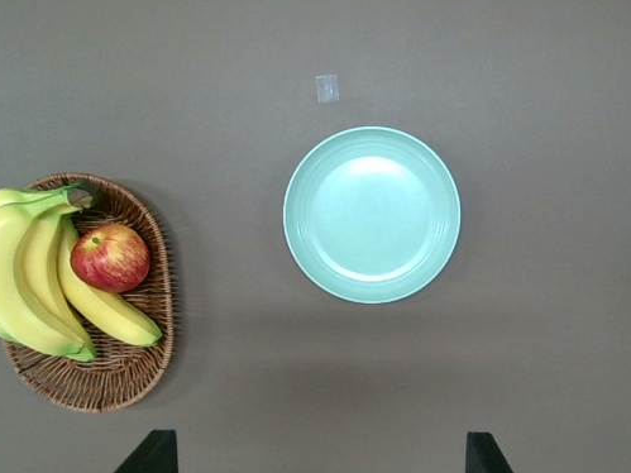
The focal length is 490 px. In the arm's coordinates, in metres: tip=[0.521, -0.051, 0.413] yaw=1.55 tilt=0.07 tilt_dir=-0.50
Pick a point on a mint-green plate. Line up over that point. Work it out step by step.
Mint-green plate: pixel (371, 206)
Spot straight below the gripper: (357, 256)
Error right in the image ≈ 0.017 m
Error up in the image ≈ 0.057 m
Image right, in the arm's axes = (cos(yaw), sin(yaw)) = (cos(1.55), sin(1.55)) = (0.021, 1.000)
Image up, in the arm's axes = (-sin(yaw), cos(yaw)) = (-1.000, 0.021)
Move = error right * image right + error up * image up = 0.017 * (0.021, 1.000) + 0.057 * (-1.000, 0.021) = (-0.057, 0.018) m
Goal = tip + move = (0.521, -0.051) + (-0.057, 0.018) = (0.464, -0.033) m
Length of the move = sqrt((-0.057)^2 + 0.018^2) = 0.060 m
Lined up already (within 0.02 m)? 0.060 >= 0.02, so no
